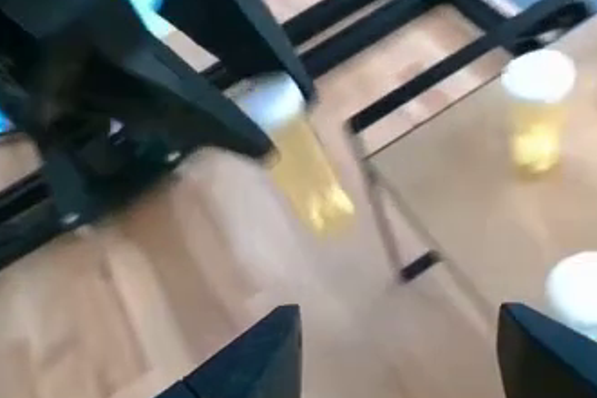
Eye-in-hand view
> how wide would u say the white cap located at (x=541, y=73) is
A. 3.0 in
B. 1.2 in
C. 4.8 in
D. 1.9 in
B
